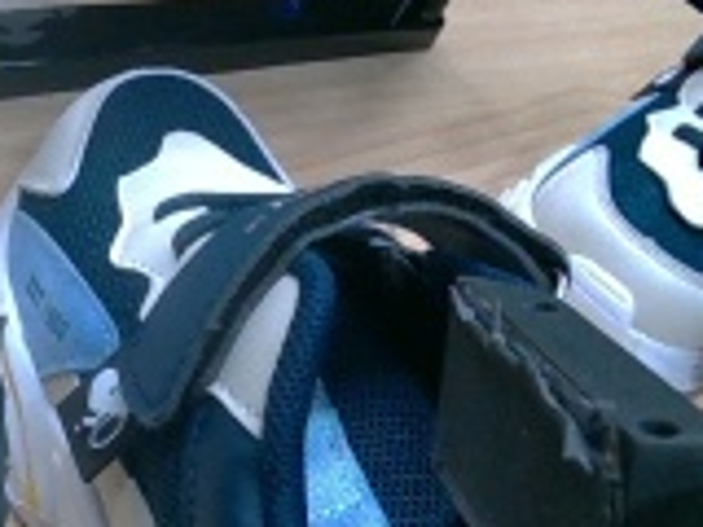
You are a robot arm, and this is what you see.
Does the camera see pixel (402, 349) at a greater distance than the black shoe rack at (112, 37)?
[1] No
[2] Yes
[1]
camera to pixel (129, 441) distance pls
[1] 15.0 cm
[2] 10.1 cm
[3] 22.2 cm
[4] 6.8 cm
[1]
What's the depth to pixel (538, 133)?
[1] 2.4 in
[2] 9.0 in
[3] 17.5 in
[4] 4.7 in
[3]
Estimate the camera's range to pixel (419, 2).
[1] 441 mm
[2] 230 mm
[1]
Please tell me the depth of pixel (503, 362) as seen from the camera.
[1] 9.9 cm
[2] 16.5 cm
[1]
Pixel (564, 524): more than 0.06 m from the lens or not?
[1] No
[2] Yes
[2]
